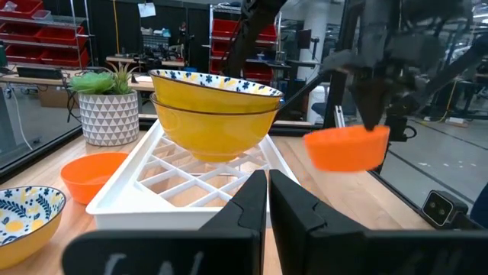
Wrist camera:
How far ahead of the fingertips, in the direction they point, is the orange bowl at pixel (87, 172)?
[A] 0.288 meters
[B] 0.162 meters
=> [A]
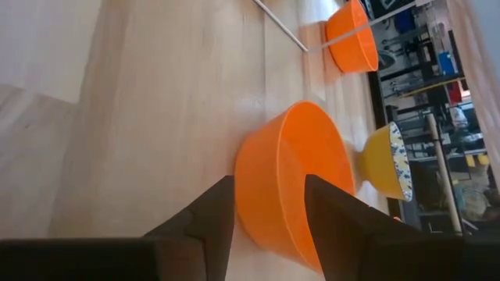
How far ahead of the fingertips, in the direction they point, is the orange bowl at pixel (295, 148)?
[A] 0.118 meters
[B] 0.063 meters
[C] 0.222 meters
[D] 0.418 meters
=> [A]
